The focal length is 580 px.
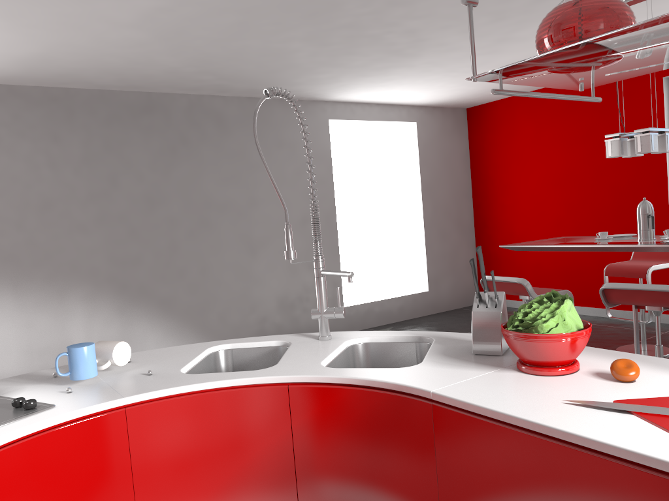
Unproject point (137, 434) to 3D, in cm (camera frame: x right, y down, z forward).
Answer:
(-55, 51, 161)

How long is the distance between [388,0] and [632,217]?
12.6ft

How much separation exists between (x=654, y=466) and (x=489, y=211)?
264 inches

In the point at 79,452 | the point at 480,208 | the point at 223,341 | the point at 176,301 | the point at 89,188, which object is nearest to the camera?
the point at 79,452

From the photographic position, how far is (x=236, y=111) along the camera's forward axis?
19.0ft

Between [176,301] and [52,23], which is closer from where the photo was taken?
[52,23]

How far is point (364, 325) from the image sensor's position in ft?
22.0

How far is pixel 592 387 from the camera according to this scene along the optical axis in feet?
4.49

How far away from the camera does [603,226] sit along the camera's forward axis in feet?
20.4

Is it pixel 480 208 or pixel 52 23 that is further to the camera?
pixel 480 208

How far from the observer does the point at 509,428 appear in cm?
124

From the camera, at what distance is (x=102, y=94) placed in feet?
16.6

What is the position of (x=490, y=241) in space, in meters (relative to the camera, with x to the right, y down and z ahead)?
(2.03, -0.11, 7.50)

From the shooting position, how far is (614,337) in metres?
5.36

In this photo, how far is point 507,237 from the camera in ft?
23.8

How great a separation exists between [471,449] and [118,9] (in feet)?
10.1

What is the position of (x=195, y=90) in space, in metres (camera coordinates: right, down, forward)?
(-1.30, -1.49, 5.38)

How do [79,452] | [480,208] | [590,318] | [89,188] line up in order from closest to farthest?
[79,452]
[89,188]
[590,318]
[480,208]

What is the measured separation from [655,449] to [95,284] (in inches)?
190

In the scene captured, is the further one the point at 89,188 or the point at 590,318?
the point at 590,318

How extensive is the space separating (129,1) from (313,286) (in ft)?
12.1

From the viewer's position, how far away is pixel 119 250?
5.16 m

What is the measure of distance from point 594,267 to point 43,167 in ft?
18.2
